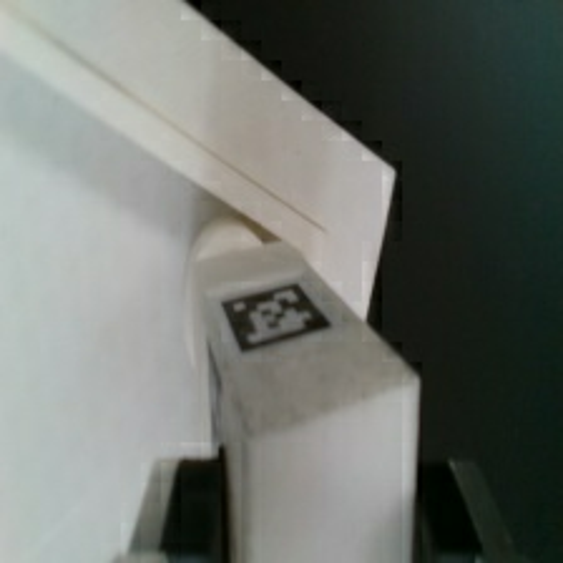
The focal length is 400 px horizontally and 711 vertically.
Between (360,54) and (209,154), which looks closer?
(209,154)

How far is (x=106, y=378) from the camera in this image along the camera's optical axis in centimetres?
14.9

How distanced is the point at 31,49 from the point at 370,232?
108 mm

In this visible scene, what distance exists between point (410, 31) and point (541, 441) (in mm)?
133

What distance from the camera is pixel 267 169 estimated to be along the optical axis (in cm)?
12.8

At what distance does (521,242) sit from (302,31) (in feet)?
0.385

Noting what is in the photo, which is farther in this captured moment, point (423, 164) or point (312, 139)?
point (423, 164)

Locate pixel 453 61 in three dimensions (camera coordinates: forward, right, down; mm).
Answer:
(171, 72, -52)

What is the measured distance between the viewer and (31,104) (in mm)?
135

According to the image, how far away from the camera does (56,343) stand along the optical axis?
0.472ft

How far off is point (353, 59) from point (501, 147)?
0.074 m

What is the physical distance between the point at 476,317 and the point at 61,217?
17.4cm

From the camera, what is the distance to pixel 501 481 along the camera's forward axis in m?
0.196

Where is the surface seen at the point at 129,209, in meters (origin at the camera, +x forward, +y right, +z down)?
(0.145, -0.057, -0.014)

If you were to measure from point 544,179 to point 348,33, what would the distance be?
0.104m

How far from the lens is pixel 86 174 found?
0.141 m

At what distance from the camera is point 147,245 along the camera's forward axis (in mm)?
148

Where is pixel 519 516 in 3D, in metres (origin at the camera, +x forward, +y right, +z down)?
(0.200, 0.117, 0.068)

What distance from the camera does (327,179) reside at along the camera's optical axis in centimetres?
13.3

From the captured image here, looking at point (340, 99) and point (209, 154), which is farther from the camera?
point (340, 99)

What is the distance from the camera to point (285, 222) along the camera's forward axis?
0.131 metres
